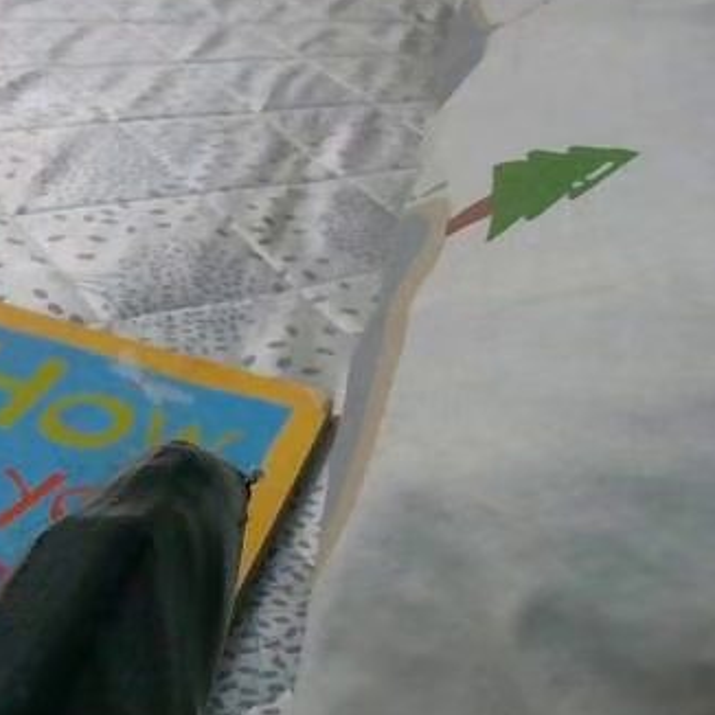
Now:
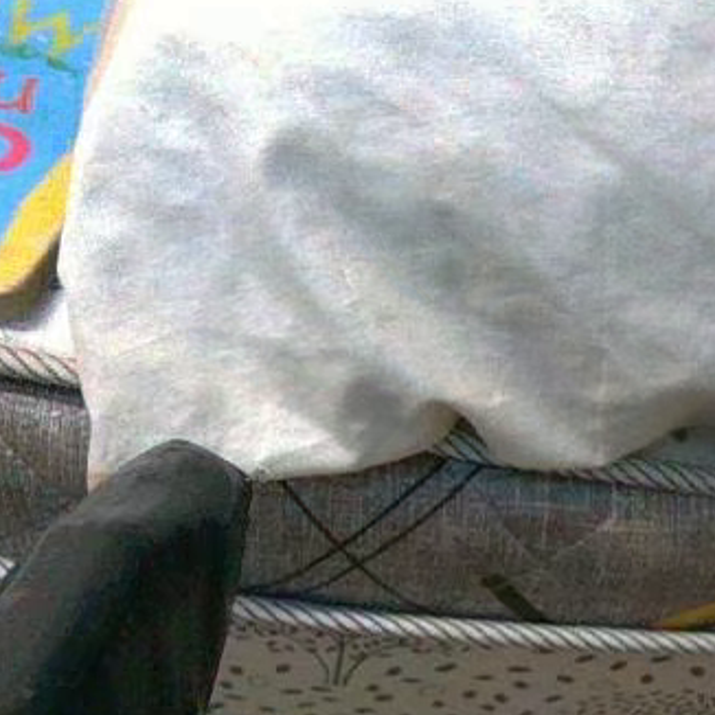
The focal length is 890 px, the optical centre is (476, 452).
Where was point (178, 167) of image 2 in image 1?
[418, 620]
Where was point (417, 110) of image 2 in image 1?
[678, 570]
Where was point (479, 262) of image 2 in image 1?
out of view
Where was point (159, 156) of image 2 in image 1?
[398, 609]
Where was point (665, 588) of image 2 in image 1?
out of view
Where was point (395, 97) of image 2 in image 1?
[654, 557]
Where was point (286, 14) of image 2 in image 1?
[533, 475]
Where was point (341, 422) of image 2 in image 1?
out of view
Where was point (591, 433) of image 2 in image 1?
out of view
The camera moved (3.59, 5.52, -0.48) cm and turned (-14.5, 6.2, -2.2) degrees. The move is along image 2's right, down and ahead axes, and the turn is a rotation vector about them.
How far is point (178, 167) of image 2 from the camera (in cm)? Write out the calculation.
Match in image 1: (418, 620)
Lens distortion: small
Without the rotation = (418, 620) rotated by (14.5, -6.2, 2.2) degrees = (319, 389)
Parallax in y = 389 − 167 = 222 px
Pixels from centre = 389 − 452 = -63 px
Depth = (focal length × move down − pixels from centre × move ahead) / parallax = (890 × 5.52 − (-63) × (-0.48)) / 222 = (4912.8 − 30.24) / 222 = 4882.56 / 222 = 22.0 cm
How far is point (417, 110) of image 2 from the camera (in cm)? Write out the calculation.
Match in image 1: (678, 570)
Lens distortion: small
Without the rotation = (678, 570) rotated by (14.5, -6.2, 2.2) degrees = (578, 349)
Parallax in y = 349 − 110 = 239 px
Pixels from centre = 349 − 452 = -103 px
Depth = (focal length × move down − pixels from centre × move ahead) / parallax = (890 × 5.52 − (-103) × (-0.48)) / 239 = (4912.8 − 49.44) / 239 = 4863.36 / 239 = 20.3 cm
